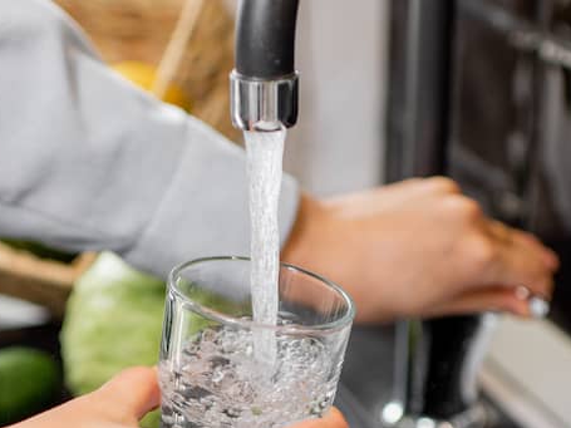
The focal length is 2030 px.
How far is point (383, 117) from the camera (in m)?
1.351
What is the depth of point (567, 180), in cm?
114.3
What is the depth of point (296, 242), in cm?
98.0
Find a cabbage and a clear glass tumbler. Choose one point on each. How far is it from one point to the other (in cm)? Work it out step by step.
Cabbage: pixel (111, 324), depth ≈ 103.9 cm
Clear glass tumbler: pixel (235, 347), depth ≈ 80.9 cm
Offset in the image plane ≈ 6.3 cm
Depth offset = 103.9 - 80.9 = 23.0 cm
Distance = √(offset in the image plane² + depth offset²) = √(6.3² + 23.0²) = 23.8 cm
